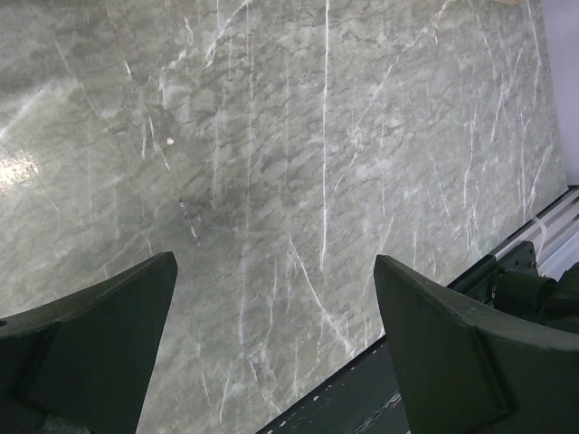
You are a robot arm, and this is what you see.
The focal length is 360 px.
Prompt: Which is the far one, pixel (336, 134) or pixel (452, 195)?
Response: pixel (452, 195)

Prompt: For this image, is pixel (411, 235) less than 570 mm away from the camera? Answer yes or no.
Response: yes

Prompt: i need the depth for pixel (403, 201)
Response: about 386 mm

Prompt: Pixel (203, 410) vs pixel (530, 89), which is nearer the lens?
Response: pixel (203, 410)

Prompt: Pixel (150, 278) — depth?
Response: about 123 mm

